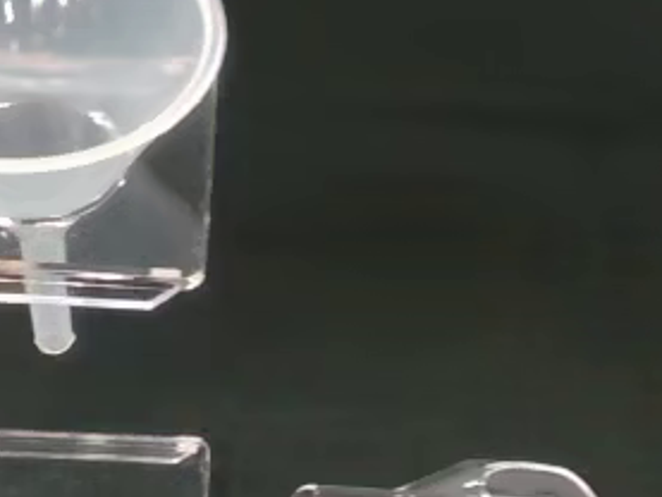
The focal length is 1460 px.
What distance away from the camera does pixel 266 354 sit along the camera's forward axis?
0.543 m

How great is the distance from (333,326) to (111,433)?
9.6 centimetres

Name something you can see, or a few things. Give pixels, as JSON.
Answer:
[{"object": "transparent acrylic funnel stand", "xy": [135, 235]}, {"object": "clear conical plastic funnel", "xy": [15, 56]}]

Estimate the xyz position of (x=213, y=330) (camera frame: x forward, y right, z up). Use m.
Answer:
(0.549, -0.044, -0.031)

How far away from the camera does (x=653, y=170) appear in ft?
2.065

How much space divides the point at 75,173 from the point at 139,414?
0.773 ft

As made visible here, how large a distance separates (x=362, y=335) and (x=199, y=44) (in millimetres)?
248

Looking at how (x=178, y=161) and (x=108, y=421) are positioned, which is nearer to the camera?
(x=178, y=161)

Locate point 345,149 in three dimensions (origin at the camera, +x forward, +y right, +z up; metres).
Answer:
(0.623, 0.006, 0.042)

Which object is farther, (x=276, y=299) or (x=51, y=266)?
(x=276, y=299)

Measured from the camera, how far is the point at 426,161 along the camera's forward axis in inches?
24.50

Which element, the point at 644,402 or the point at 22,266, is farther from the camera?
the point at 644,402

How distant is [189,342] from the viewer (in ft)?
1.785

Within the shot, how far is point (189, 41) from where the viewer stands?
325 mm

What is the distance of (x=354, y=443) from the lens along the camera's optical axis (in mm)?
518

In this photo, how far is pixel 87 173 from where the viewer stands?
29.9 centimetres

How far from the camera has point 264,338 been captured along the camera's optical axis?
54.8 centimetres
